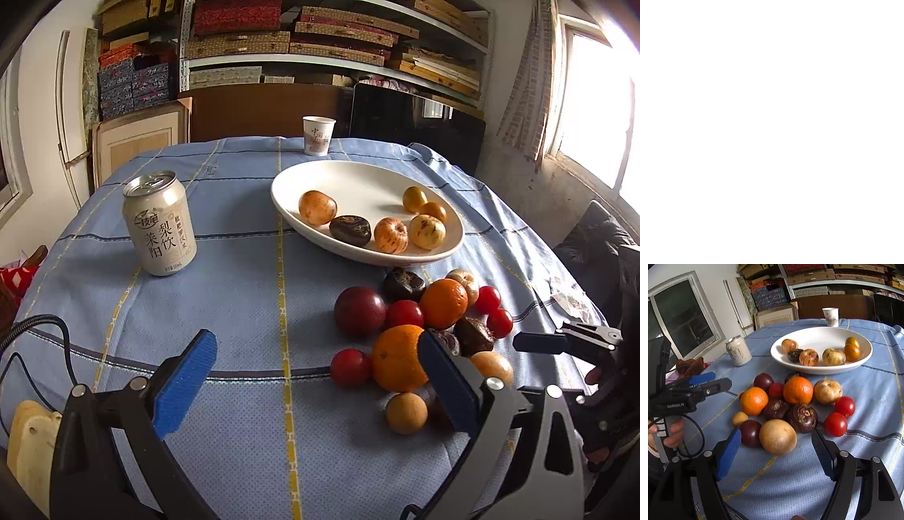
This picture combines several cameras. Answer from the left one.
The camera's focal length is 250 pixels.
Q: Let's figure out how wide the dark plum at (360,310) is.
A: 1.6 in
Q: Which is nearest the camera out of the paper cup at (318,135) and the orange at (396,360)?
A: the orange
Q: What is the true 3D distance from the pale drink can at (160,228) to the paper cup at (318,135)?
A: 16.1 in
